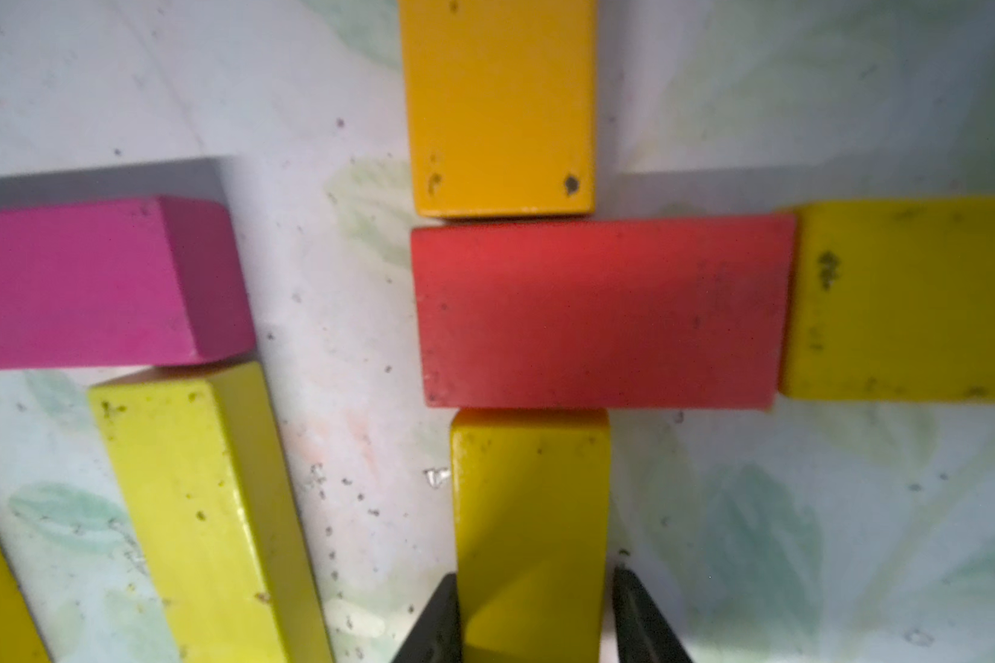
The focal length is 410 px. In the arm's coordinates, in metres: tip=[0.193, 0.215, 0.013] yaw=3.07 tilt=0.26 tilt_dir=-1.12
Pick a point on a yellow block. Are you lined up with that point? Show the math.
Yellow block: at (529, 515)
Going straight down, the gripper lands at: (543, 585)
Offset right in the image ≈ -0.003 m
Offset up in the image ≈ 0.027 m
Image right, in the arm's axes = (cos(yaw), sin(yaw)) = (cos(3.07), sin(3.07)) = (-0.997, 0.072)
Image up, in the arm's axes = (-sin(yaw), cos(yaw)) = (-0.072, -0.997)
Move = offset right × image right + offset up × image up = -0.003 × (-0.997, 0.072) + 0.027 × (-0.072, -0.997) = (0.001, -0.027) m
Target = tip + move = (0.193, 0.215) + (0.001, -0.027) = (0.194, 0.188) m
Length of the move = √(0.001² + (-0.027)²) = 0.027 m
Lined up (within 0.02 m)? 0.027 ≥ 0.02, so no
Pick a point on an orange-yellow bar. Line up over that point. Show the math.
Orange-yellow bar: at (499, 96)
Going straight down, the gripper lands at: (543, 585)
Offset right in the image ≈ -0.008 m
Offset up in the image ≈ 0.092 m
Image right, in the arm's axes = (cos(yaw), sin(yaw)) = (cos(3.07), sin(3.07)) = (-0.997, 0.072)
Image up, in the arm's axes = (-sin(yaw), cos(yaw)) = (-0.072, -0.997)
Move = offset right × image right + offset up × image up = -0.008 × (-0.997, 0.072) + 0.092 × (-0.072, -0.997) = (0.001, -0.092) m
Target = tip + move = (0.193, 0.215) + (0.001, -0.092) = (0.194, 0.123) m
Length of the move = √(0.001² + (-0.092)²) = 0.092 m
Lined up to begin with (within 0.02 m)? 0.092 ≥ 0.02, so no
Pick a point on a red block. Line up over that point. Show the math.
Red block: at (600, 311)
Going straight down, the gripper lands at: (543, 585)
Offset right in the image ≈ 0.009 m
Offset up in the image ≈ 0.062 m
Image right, in the arm's axes = (cos(yaw), sin(yaw)) = (cos(3.07), sin(3.07)) = (-0.997, 0.072)
Image up, in the arm's axes = (-sin(yaw), cos(yaw)) = (-0.072, -0.997)
Move = offset right × image right + offset up × image up = 0.009 × (-0.997, 0.072) + 0.062 × (-0.072, -0.997) = (-0.013, -0.061) m
Target = tip + move = (0.193, 0.215) + (-0.013, -0.061) = (0.180, 0.154) m
Length of the move = √((-0.013)² + (-0.061)²) = 0.062 m
Lined up to begin with (within 0.02 m)? 0.062 ≥ 0.02, so no
